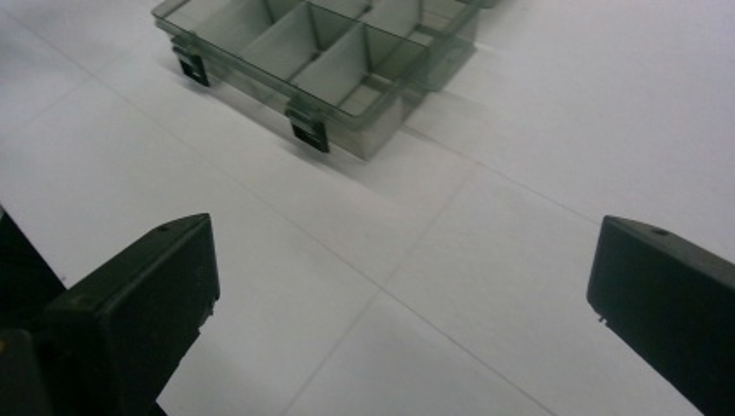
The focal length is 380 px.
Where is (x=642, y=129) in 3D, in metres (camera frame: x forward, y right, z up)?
(0.218, 0.161, 0.046)

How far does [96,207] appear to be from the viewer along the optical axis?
0.243 metres

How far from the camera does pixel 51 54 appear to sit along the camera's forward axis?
1.092 feet

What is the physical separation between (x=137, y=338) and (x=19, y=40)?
44.1 centimetres

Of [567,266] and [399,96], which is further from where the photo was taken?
[399,96]

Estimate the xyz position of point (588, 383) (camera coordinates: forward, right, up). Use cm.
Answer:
(16.1, 9.5, -7.6)

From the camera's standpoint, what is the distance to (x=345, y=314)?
189mm

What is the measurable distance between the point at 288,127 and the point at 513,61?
0.160 m

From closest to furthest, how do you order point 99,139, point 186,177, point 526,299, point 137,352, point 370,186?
point 137,352
point 526,299
point 370,186
point 186,177
point 99,139

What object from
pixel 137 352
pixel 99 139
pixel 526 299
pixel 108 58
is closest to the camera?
pixel 137 352

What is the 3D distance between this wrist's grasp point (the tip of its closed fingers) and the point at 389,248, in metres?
0.092

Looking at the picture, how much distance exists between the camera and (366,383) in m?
0.172

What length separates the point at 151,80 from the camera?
0.976 ft

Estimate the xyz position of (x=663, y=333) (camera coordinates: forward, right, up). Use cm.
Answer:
(7.3, 5.8, -2.5)

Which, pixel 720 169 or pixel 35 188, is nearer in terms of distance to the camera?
pixel 720 169

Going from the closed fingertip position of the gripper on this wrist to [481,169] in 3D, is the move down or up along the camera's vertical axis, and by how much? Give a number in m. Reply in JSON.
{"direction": "up", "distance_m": 0.029}

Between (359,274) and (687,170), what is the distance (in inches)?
7.31

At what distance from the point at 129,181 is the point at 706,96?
1.199 ft

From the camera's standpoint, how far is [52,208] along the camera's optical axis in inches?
9.74

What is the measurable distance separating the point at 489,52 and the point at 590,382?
8.28 inches

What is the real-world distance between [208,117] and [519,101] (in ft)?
0.696

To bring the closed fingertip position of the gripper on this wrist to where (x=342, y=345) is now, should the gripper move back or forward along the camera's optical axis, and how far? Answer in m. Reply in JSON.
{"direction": "forward", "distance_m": 0.069}

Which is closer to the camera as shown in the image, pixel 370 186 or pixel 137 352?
pixel 137 352

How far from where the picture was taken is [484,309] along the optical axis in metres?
0.181

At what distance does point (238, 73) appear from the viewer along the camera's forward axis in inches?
9.48

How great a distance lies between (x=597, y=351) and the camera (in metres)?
0.167

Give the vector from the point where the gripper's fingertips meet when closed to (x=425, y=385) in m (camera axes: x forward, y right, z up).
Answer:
(0.057, 0.018, -0.074)
